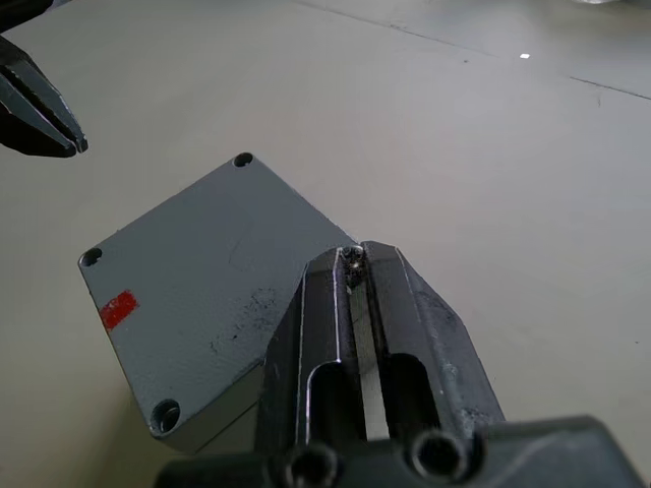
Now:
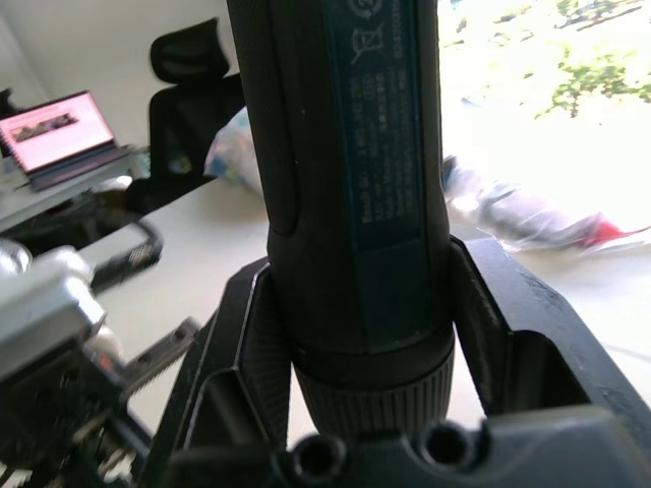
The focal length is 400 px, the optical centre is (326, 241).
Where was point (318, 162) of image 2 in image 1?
moved
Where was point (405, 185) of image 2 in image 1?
moved
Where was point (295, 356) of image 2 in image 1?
on the gripper
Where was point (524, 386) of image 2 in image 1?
on the gripper
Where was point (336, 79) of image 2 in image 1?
moved
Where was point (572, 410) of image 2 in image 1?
on the gripper
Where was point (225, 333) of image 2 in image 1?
on the gripper
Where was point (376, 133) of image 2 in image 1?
moved
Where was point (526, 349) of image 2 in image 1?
on the gripper
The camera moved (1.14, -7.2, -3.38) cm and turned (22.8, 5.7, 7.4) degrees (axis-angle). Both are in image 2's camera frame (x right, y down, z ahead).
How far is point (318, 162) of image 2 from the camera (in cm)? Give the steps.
Match in image 1: it moved, so can't triangulate
Depth ≈ 6.2 cm
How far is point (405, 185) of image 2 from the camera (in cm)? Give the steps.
Match in image 1: it moved, so can't triangulate
Depth ≈ 6.5 cm
